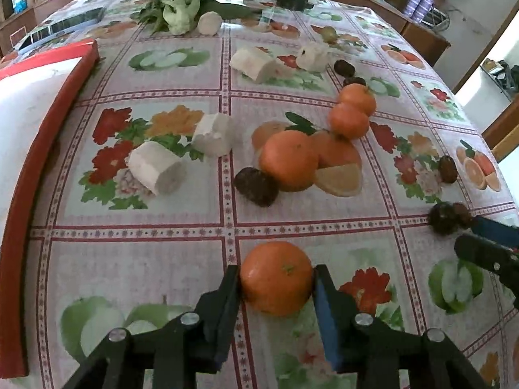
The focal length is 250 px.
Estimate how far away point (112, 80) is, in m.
0.17
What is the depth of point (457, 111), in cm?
28.5
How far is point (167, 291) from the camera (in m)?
0.12
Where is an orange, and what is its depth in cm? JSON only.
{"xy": [275, 272], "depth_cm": 10.3}
